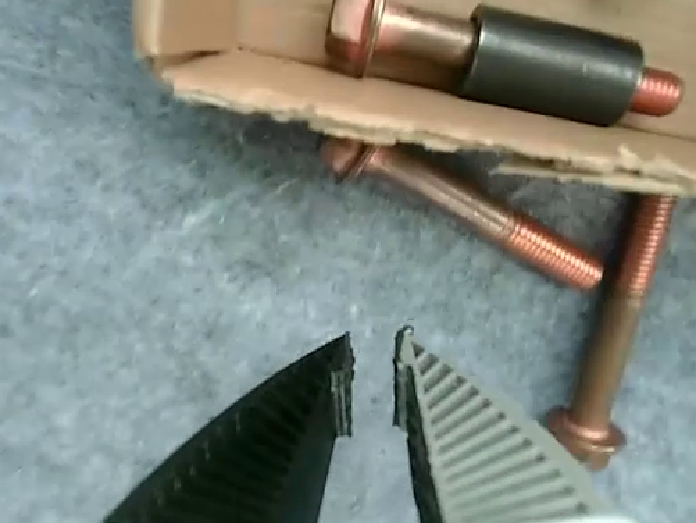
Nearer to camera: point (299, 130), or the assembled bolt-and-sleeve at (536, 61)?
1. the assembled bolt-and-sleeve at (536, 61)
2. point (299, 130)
1
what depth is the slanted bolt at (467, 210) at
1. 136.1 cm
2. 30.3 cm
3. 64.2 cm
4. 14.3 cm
4
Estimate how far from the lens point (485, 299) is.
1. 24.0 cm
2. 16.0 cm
2
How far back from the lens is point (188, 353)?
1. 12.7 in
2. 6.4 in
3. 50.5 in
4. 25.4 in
2
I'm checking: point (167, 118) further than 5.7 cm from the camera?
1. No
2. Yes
2
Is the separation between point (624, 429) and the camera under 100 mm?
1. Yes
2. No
2
